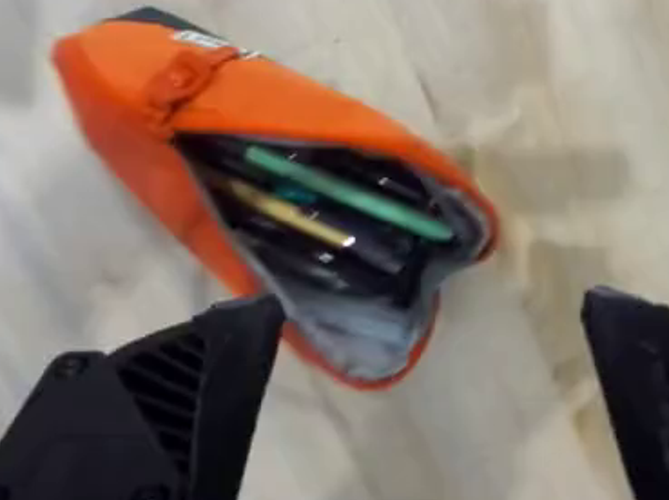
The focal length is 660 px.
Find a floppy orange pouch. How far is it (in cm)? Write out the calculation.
Pixel: (314, 201)
Edges: (114, 18), (436, 311)
Size in the image = √((436 − 114)² + (311 − 18)²) = 435 px
Real size ≈ 21.7 cm
Distance = focal length × real size / size in the image = 660 × 21.7 / 435 = 32.9 cm
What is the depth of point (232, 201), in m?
0.347
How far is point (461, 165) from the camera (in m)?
0.385
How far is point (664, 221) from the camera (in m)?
0.402
